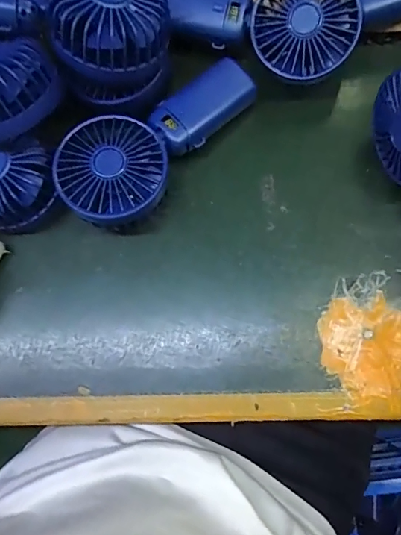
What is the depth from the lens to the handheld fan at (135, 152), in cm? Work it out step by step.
Edge pixels: (55, 186), (256, 94)
Actual span parallel to the image plane ≈ 18.3 cm
Span in the image = √((256 - 55)² + (186 - 94)²) = 221 px
Focal length ≈ 420 px
Distance = focal length × actual span / span in the image = 420 × 18.3 / 221 = 34.8 cm
